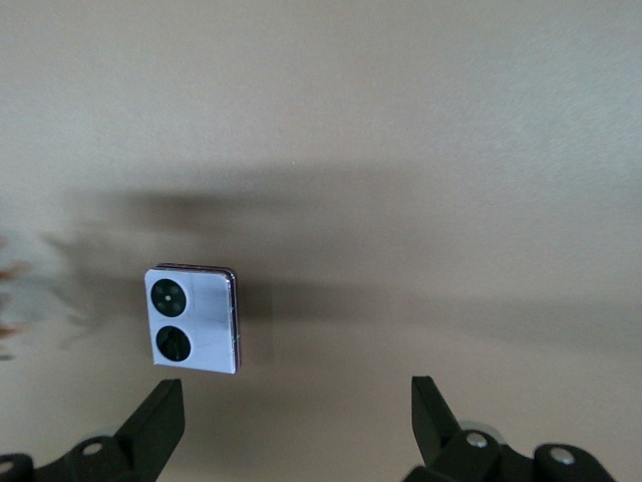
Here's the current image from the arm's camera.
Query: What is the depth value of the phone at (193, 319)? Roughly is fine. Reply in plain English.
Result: The camera is separated from the phone at (193, 319) by 31 cm.
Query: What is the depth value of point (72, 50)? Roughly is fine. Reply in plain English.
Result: The camera is separated from point (72, 50) by 30 cm.
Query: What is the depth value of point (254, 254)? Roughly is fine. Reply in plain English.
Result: The camera is separated from point (254, 254) by 30 cm.
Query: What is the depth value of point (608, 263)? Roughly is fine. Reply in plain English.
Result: The camera is separated from point (608, 263) by 25 cm.
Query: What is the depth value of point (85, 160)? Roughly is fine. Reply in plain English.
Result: The camera is separated from point (85, 160) by 32 cm.
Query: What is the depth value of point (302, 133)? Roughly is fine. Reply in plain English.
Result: The camera is separated from point (302, 133) by 27 cm.
